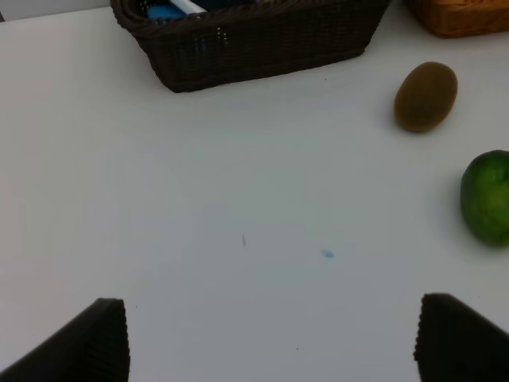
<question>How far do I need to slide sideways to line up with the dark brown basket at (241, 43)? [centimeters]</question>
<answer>Left by 1.8 cm.</answer>
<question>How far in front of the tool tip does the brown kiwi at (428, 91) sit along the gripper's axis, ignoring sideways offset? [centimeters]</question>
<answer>36.2 cm.</answer>
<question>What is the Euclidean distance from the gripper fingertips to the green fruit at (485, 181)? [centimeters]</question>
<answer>31.9 cm.</answer>
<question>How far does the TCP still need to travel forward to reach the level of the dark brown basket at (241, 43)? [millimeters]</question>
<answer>396 mm.</answer>
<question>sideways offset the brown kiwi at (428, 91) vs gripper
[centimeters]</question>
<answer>Right by 16.0 cm.</answer>
